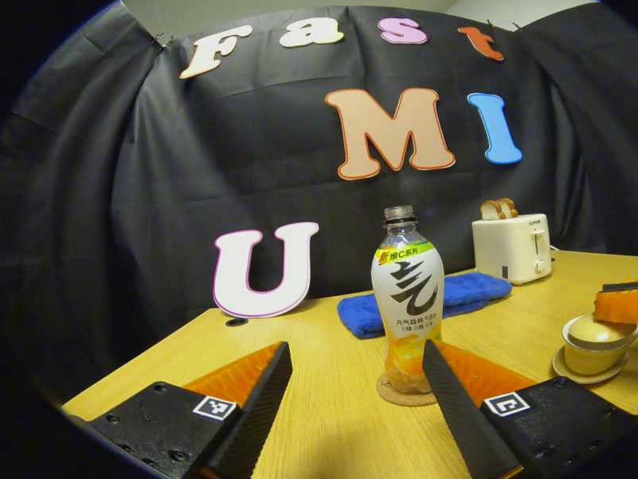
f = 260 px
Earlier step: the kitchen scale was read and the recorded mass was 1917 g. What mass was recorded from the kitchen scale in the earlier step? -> 1917 g
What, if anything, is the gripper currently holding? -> The gripper does not appear to be holding anything, as its fingers are open.
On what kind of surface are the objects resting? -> A light wooden table
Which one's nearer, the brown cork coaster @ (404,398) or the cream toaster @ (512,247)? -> The brown cork coaster.
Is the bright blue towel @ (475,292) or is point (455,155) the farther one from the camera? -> Point (455,155).
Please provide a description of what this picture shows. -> A drink bottle stands in front of an open two-fingered gripper, with a blue towel, a cream toaster holding bread and a lidded cup nearby, and large coloured letters against a black curtain behind.
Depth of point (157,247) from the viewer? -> 62.7 cm.
